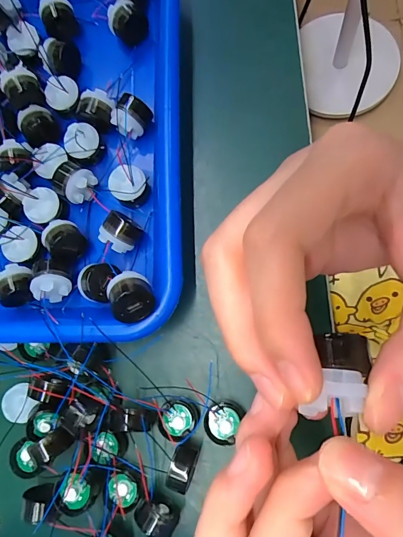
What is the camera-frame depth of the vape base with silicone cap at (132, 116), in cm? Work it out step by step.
Opposite edges: (115, 106), (148, 129)
Physical span parallel to the image plane: about 2.4 cm
Span in pixels = sqrt((148 - 115)^2 + (129 - 106)^2) = 40 px
Focal length: about 370 px
Distance from the camera = focal length * physical span / span in pixels = 370 * 2.4 / 40 = 22.2 cm
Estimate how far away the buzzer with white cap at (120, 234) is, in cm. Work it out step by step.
Opposite edges: (103, 221), (136, 245)
Physical span parallel to the image plane: about 2.3 cm
Span in pixels = sqrt((136 - 103)^2 + (245 - 221)^2) = 41 px
Distance from the camera = focal length * physical span / span in pixels = 370 * 2.3 / 41 = 20.8 cm
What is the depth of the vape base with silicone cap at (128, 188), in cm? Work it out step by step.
Opposite edges: (107, 186), (149, 186)
Physical span parallel to the image plane: about 2.4 cm
Span in pixels = 149 - 107 = 42 px
Distance from the camera = focal length * physical span / span in pixels = 370 * 2.4 / 42 = 21.1 cm
